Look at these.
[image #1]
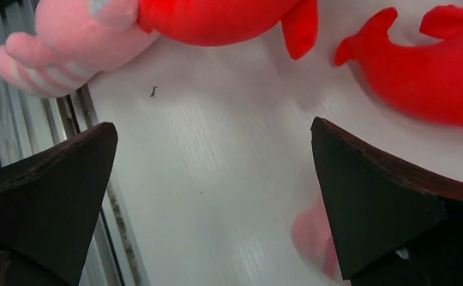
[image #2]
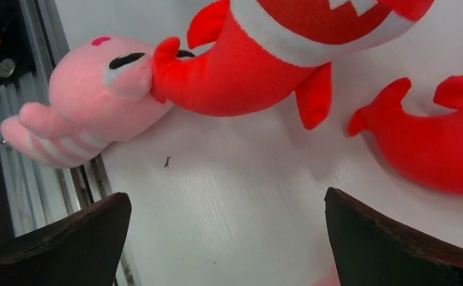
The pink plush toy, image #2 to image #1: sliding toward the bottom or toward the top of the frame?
toward the top

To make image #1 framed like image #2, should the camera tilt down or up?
up

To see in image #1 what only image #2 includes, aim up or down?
up

